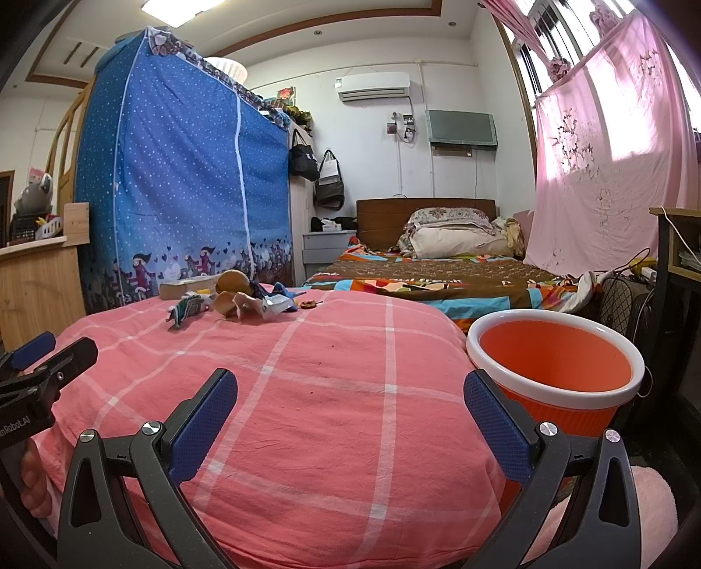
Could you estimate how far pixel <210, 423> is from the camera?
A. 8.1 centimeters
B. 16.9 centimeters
A. 8.1 centimeters
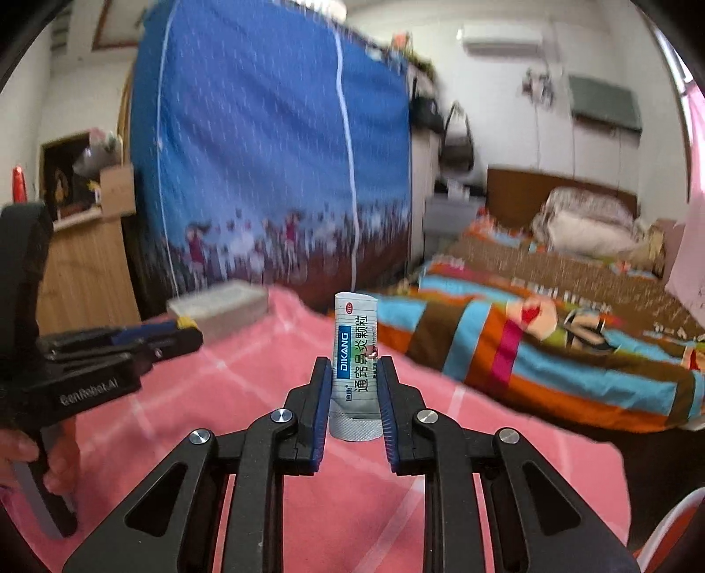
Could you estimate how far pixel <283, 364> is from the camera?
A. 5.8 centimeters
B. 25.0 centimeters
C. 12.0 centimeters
B. 25.0 centimeters
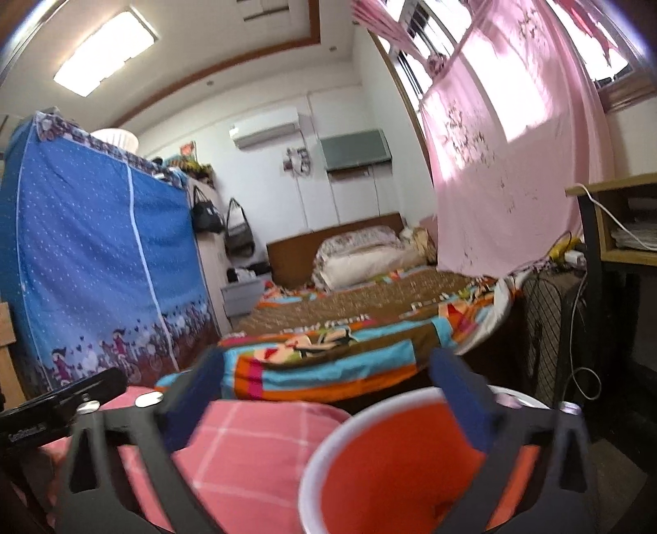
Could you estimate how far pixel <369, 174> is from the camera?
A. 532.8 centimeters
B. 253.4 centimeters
B. 253.4 centimeters
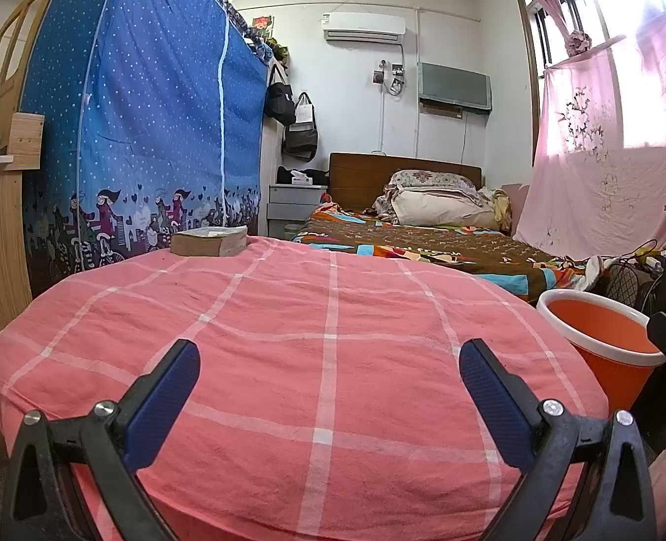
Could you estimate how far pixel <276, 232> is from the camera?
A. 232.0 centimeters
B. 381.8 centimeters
A. 232.0 centimeters
